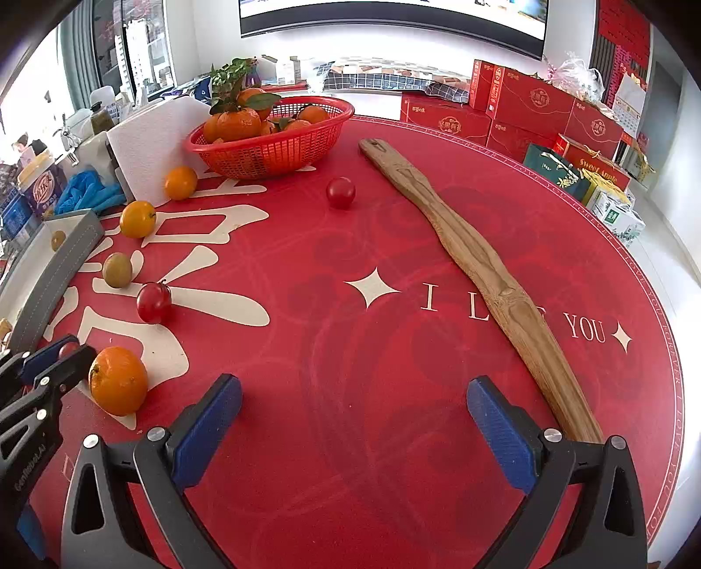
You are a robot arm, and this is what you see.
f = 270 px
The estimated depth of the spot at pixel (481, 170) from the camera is 24.2 cm.
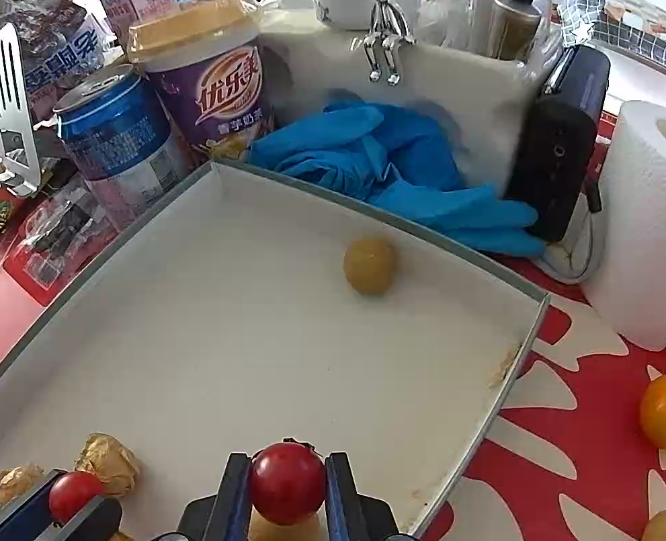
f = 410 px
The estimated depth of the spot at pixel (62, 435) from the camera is 16.9 cm.
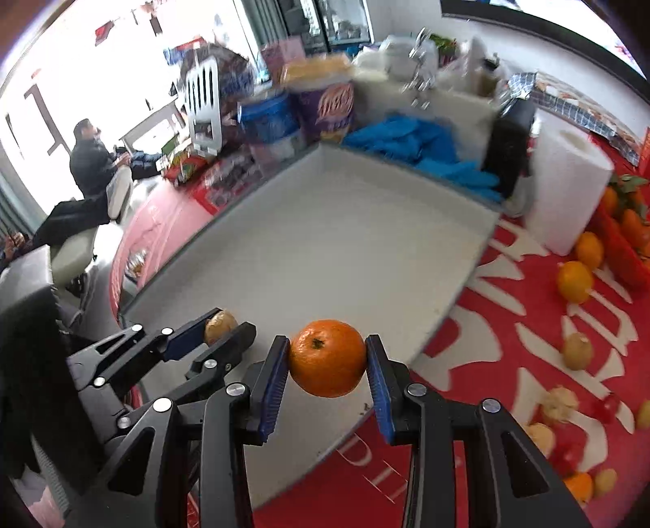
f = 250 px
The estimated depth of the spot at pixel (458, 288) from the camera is 16.5 cm.
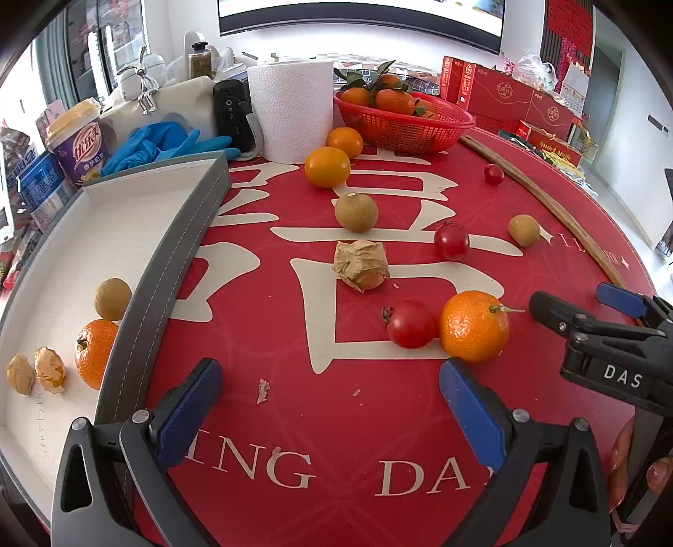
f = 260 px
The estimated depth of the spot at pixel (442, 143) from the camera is 21.9 cm.
